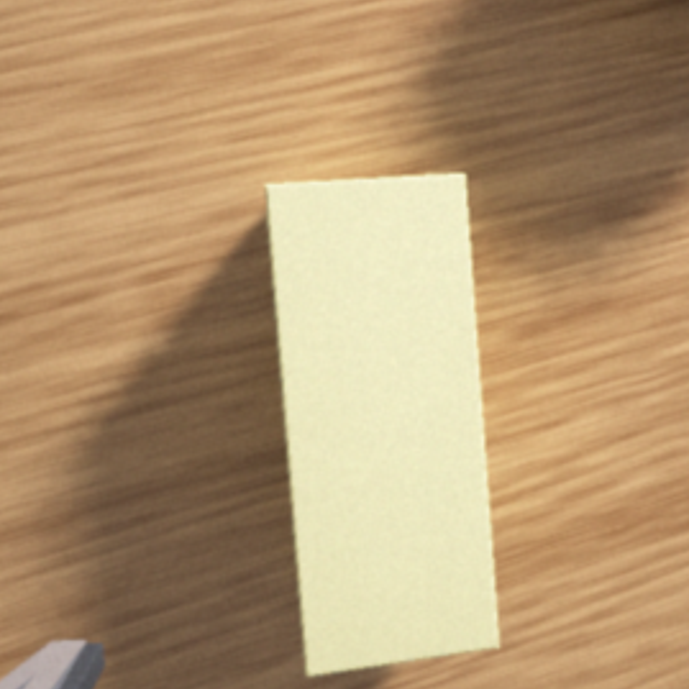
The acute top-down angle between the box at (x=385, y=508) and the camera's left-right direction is 85°.
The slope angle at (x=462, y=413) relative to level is 0°.
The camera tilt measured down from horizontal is 84°.
